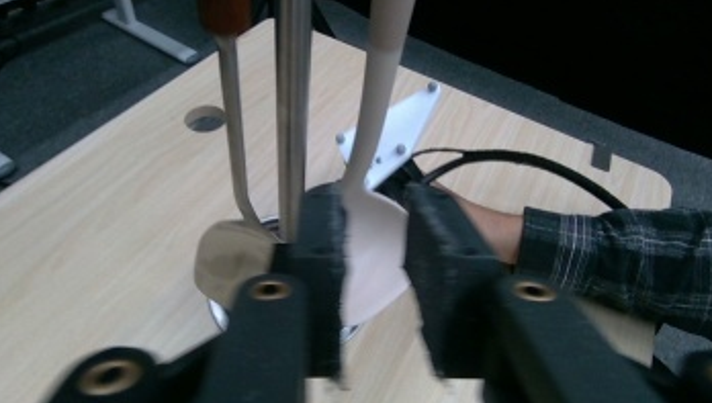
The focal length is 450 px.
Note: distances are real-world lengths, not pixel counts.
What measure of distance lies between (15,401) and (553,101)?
1.77 m

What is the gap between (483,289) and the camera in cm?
7.8

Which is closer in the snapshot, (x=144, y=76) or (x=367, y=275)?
(x=367, y=275)

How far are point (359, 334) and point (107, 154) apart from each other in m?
0.33

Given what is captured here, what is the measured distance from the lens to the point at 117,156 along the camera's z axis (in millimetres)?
472

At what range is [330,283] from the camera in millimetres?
81

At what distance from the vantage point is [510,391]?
69 millimetres

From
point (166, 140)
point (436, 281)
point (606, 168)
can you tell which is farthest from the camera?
point (606, 168)

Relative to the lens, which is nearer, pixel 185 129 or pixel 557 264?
pixel 557 264

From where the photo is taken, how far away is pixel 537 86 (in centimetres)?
149.2

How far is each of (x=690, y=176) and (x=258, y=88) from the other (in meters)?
1.57

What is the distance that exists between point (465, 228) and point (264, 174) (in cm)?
41.4

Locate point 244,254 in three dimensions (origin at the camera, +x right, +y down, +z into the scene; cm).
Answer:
(-6.7, 3.2, 26.4)

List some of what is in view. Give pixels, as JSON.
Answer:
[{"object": "beige spoon", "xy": [383, 48]}]

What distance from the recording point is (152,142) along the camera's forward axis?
0.49 metres

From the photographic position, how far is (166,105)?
0.53m

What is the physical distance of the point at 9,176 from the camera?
1231 mm

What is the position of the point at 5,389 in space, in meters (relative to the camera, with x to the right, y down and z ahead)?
(-0.261, 0.140, 0.319)
